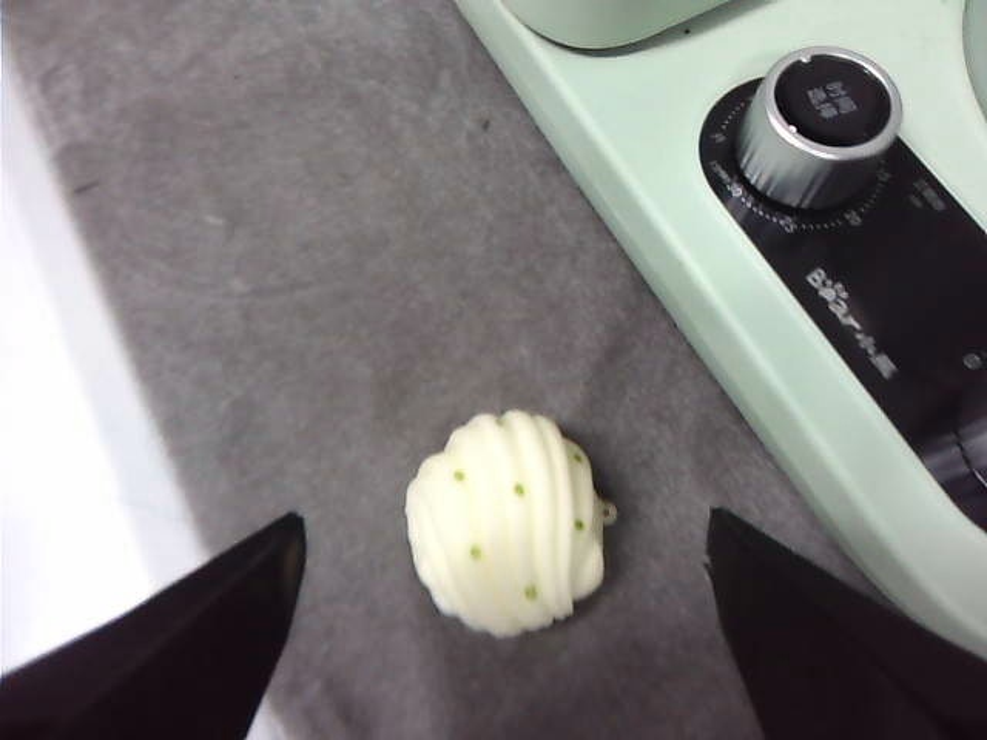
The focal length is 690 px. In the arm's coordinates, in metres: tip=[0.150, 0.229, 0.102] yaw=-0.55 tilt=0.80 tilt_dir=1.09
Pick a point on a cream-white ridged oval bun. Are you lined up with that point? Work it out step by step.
Cream-white ridged oval bun: pixel (508, 523)
Where the gripper would land if it went straight down: (520, 569)
Error right in the picture: about -0.003 m
Error up in the picture: about 0.010 m
Picture right, in the arm's axes = (cos(yaw), sin(yaw)) = (cos(-0.55), sin(-0.55)) = (0.853, -0.523)
Picture up, in the arm's axes = (-sin(yaw), cos(yaw)) = (0.523, 0.853)
Move = error right * picture right + error up * picture up = -0.003 * (0.853, -0.523) + 0.010 * (0.523, 0.853) = (0.003, 0.010) m
Target = tip + move = (0.150, 0.229) + (0.003, 0.010) = (0.153, 0.239) m
Distance to move = sqrt(0.003^2 + 0.010^2) = 0.010 m
Lined up (within 0.02 m)? 0.010 < 0.02, so yes
